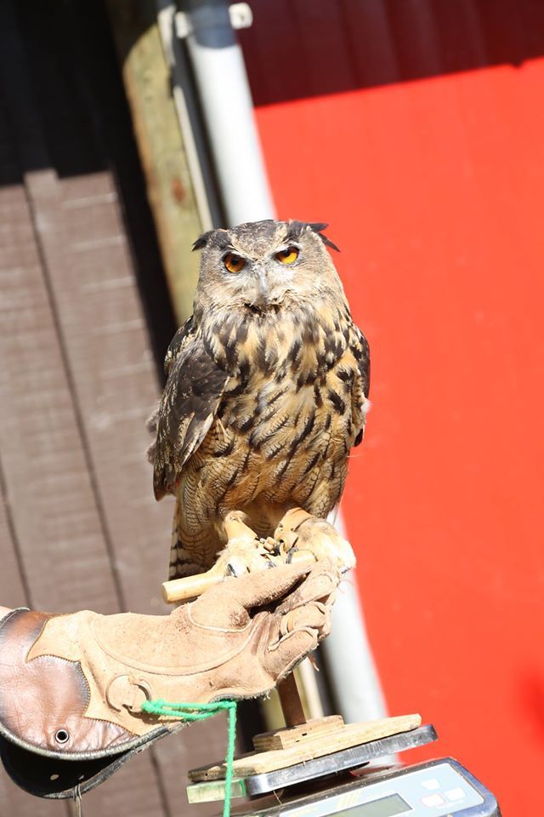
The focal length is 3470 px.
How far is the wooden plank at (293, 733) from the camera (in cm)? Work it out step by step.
Edges: (254, 747), (343, 721)
Actual size ≈ 10.0 cm
Apparent size = sqrt((343 - 254)^2 + (747 - 721)^2) = 93 px
Depth = focal length * actual size / apparent size = 3470 * 10.0 / 93 = 373.1 cm
